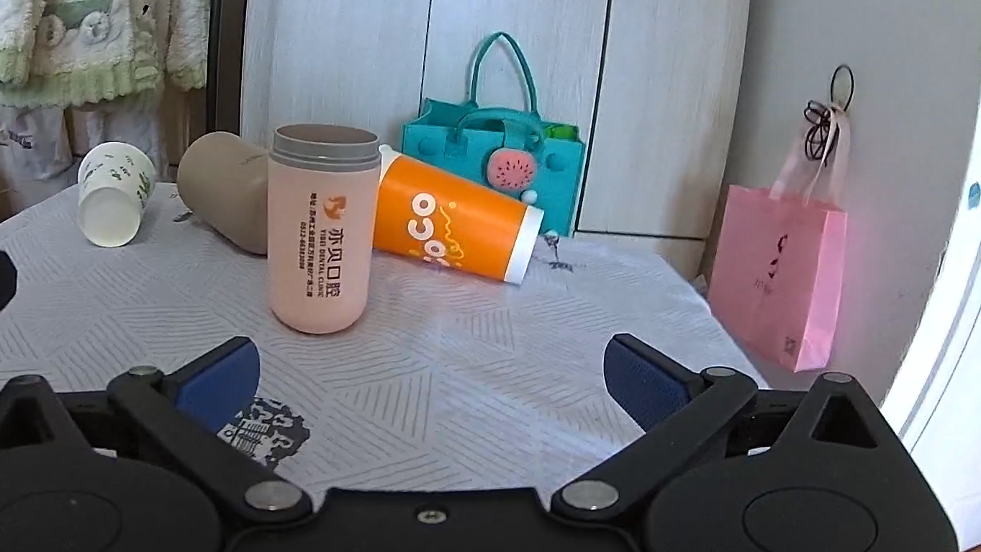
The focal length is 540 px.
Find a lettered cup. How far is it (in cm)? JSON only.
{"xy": [319, 233], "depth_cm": 27.0}
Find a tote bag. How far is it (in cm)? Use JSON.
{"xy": [496, 164], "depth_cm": 81.0}
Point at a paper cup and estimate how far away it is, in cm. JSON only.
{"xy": [112, 202], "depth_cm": 35.3}
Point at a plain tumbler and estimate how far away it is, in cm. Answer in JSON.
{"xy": [226, 189], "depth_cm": 37.0}
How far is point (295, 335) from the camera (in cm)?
29.4
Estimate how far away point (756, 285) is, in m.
0.816
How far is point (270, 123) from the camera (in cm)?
99.2
